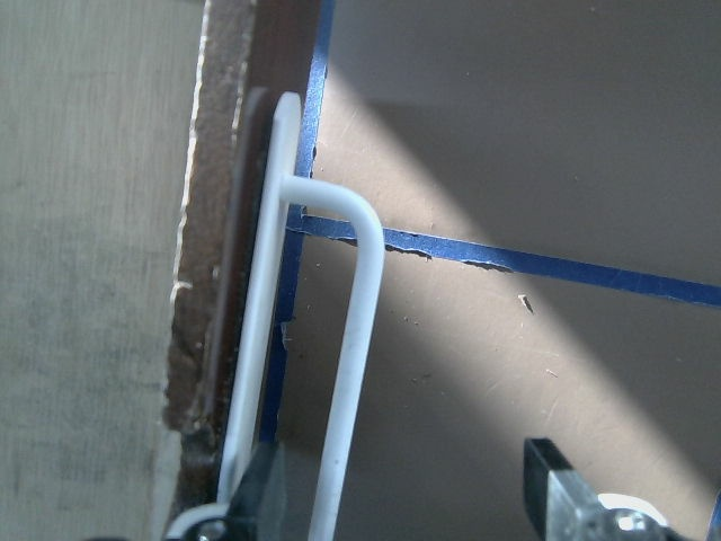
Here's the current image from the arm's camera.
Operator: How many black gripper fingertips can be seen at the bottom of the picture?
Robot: Two
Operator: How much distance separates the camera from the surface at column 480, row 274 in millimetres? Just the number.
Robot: 264
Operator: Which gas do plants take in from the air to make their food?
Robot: Carbon dioxide
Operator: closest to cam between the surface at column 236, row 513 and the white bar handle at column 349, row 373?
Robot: surface at column 236, row 513
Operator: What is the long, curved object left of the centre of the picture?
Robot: It is a white bar handle.
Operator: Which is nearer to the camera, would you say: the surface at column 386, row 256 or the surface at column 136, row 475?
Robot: surface at column 136, row 475
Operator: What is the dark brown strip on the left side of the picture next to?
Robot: It is next to a long, flat white strip with a curved bar joined to it.
